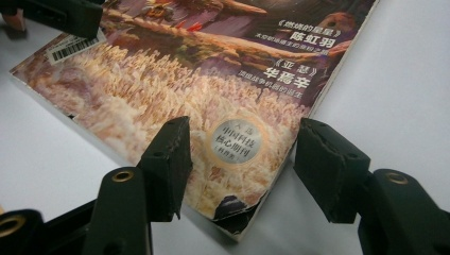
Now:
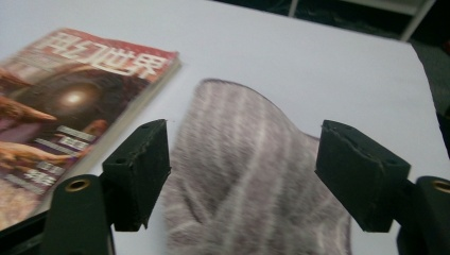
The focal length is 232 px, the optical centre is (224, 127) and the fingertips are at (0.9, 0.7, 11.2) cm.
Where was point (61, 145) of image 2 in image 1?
[294, 41]
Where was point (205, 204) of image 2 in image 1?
out of view
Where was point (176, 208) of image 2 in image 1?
out of view
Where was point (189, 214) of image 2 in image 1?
out of view
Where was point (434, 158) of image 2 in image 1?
out of view
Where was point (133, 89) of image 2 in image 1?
out of view
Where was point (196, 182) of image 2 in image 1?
out of view
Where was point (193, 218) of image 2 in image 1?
out of view
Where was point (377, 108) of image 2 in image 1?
out of view
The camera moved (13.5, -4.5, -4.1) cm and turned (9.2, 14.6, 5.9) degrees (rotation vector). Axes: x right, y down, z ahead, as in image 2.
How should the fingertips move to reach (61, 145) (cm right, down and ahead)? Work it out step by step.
Same point in image 1: (294, 41)
Lens distortion: small
Without the rotation = (294, 41) rotated by (-9.2, -14.6, -5.9) degrees = (225, 81)
Parallax in x = 225 - 61 = 164 px
Pixels from centre = 225 - 224 = 1 px
Depth = (focal length * move right - pixels from centre * move ahead) / parallax = (232 * 13.5 - 1 * (-4.1)) / 164 = (3132 - (-4.1)) / 164 = 3136.1 / 164 = 19.1 cm
Right of the camera: about -13.6 cm
Down from the camera: about 1.5 cm
Offset = (right, down, depth) - fingertips = (-13.6, 1.5, 19.1) - (0.9, 0.7, 11.2) = (-14.5, 0.8, 7.9) cm
If I closed now, would that point be between the fingertips? no
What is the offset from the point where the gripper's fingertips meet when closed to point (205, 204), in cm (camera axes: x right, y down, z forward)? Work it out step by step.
Same point in image 1: out of view, so can't triangulate
Depth: about 15.4 cm
Right of the camera = (x - centre x) * depth / focal length = (205 - 224) * 15.4 / 232 = -1.3 cm
Down from the camera = (y - centre y) * depth / focal length = (204 - 127) * 15.4 / 232 = 5.1 cm
Offset = (right, down, depth) - fingertips = (-1.3, 5.1, 15.4) - (0.9, 0.7, 11.2) = (-2.2, 4.4, 4.2) cm
If I closed now, would that point be between the fingertips? no
